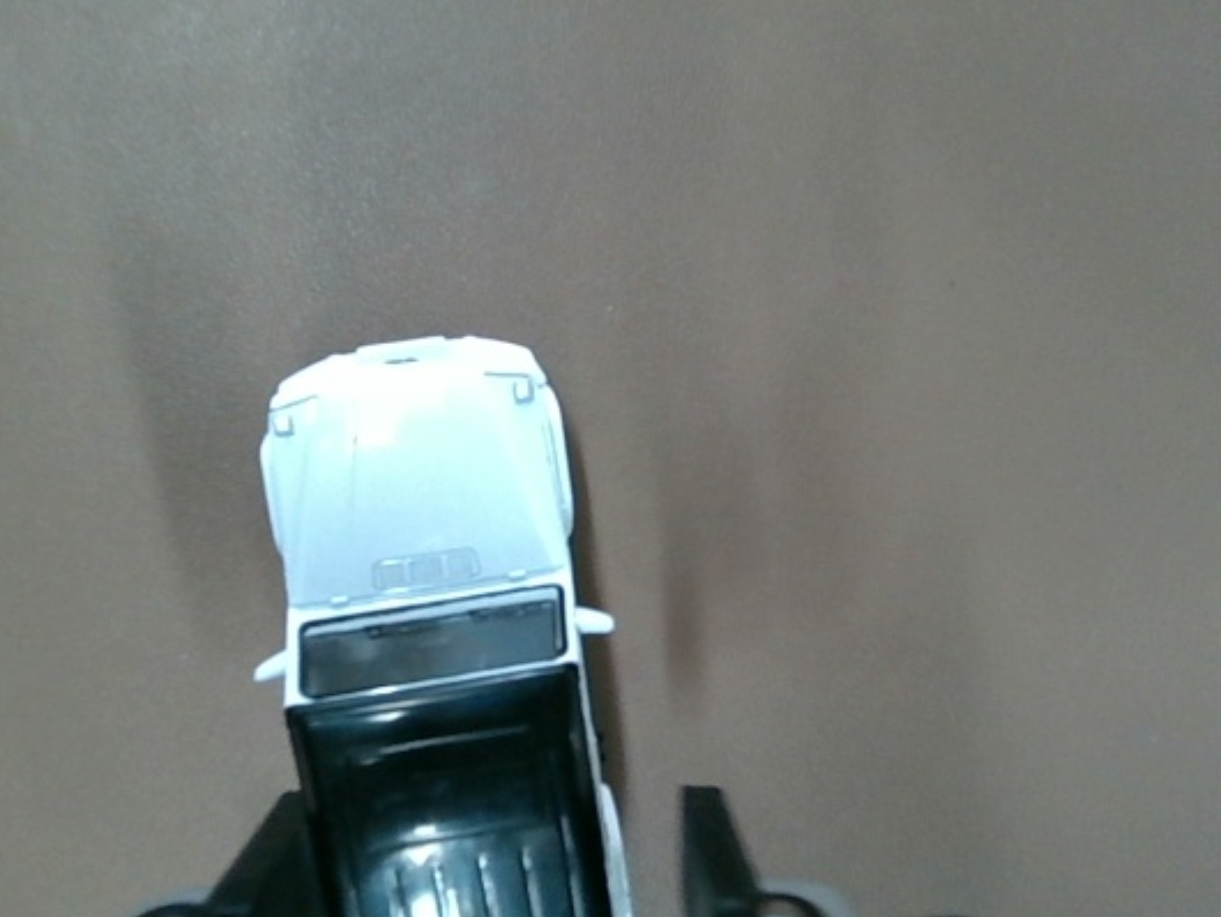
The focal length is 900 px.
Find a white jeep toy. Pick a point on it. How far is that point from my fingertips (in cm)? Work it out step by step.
Where the fingertips would meet: at (506, 829), depth ≈ 16.4 cm
White jeep toy: at (431, 620), depth ≈ 14.0 cm
Forward = object depth − fingertip depth = 14.0 − 16.4 = -2.4 cm
Right of the fingertips ≈ -1.0 cm
Down from the fingertips ≈ -4.2 cm
Straight-line distance = √(forward² + right² + down²) = √((-2.4)² + (-1.0)² + (-4.2)²) = 4.9 cm
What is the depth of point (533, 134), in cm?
16.8
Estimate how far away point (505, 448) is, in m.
0.149
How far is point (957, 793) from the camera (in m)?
0.191
